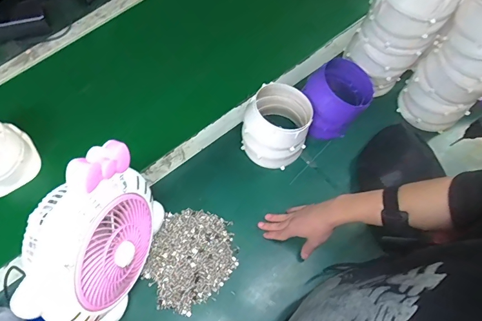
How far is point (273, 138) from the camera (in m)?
0.658
